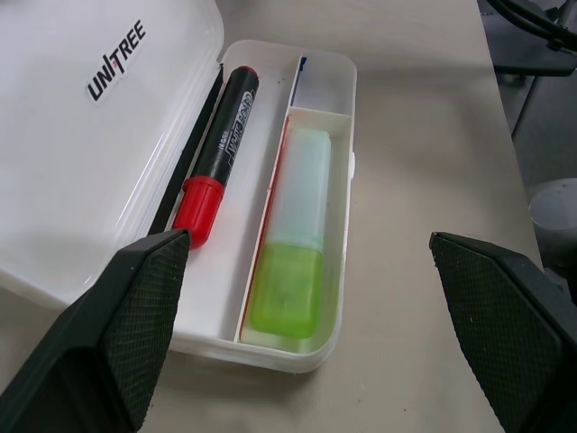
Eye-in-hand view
straight-line distance the point at 257,128 to the point at 447,42 (m): 0.196
the point at 257,128 behind the point at 184,264 (depth) (m): 0.113
the point at 146,96 range from camera (m): 0.153
